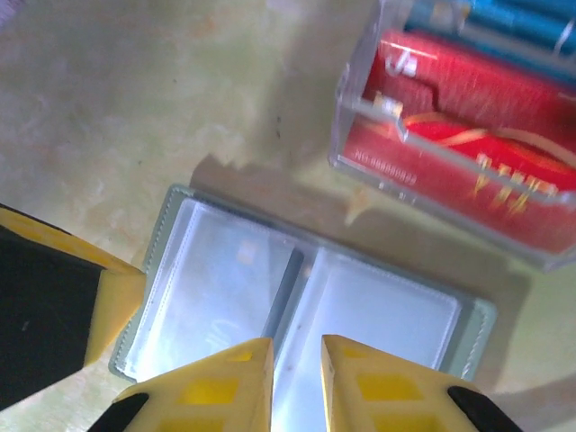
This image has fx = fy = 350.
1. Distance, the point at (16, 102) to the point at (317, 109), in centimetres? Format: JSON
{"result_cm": 18.8}
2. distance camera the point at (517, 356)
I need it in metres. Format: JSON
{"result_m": 0.143}
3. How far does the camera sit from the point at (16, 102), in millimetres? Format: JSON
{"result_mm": 213}
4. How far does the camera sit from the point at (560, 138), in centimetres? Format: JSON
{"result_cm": 10.8}
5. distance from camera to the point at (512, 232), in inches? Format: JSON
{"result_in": 5.3}
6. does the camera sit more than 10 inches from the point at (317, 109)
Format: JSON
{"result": false}
